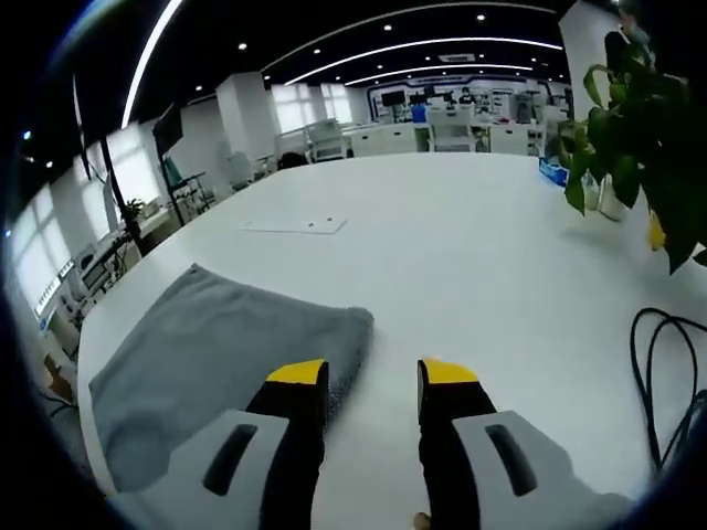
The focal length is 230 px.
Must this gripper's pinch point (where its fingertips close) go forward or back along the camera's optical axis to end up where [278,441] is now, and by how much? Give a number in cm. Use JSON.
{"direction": "back", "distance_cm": 8.3}

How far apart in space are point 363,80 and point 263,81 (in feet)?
10.127

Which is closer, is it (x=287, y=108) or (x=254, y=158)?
(x=254, y=158)

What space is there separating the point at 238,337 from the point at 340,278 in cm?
13.1

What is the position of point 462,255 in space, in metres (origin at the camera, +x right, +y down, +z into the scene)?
(0.110, -0.003, 0.251)

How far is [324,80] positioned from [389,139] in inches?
191.45

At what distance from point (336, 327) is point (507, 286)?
0.167 m

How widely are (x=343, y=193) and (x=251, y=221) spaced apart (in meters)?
0.228

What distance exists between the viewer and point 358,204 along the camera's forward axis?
441 millimetres

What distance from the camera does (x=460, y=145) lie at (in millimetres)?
2076

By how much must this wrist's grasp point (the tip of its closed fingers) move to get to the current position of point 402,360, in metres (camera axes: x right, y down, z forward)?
(0.017, 0.021, 0.035)

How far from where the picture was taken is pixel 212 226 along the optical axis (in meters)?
0.570

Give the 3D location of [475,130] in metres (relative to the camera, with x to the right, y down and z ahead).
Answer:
(1.164, -1.341, 2.012)

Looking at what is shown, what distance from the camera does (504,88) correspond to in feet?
13.739

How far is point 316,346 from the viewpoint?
0.186 m

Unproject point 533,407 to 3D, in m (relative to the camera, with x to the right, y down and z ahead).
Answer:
(0.111, 0.099, 0.101)

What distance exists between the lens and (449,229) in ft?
0.999

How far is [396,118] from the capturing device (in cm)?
485.4

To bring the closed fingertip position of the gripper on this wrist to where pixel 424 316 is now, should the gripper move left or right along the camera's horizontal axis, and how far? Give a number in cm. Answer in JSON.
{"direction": "right", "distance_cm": 4.0}

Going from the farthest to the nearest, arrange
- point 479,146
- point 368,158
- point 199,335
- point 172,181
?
point 479,146
point 172,181
point 368,158
point 199,335

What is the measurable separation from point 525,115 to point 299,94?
212.22 inches

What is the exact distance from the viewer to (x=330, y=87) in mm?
5451

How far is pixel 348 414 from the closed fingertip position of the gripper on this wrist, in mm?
55

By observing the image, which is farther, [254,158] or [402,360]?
[254,158]

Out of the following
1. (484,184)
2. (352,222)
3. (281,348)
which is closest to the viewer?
(281,348)

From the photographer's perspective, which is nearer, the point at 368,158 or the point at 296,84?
the point at 368,158

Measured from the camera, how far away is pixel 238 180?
3103 millimetres
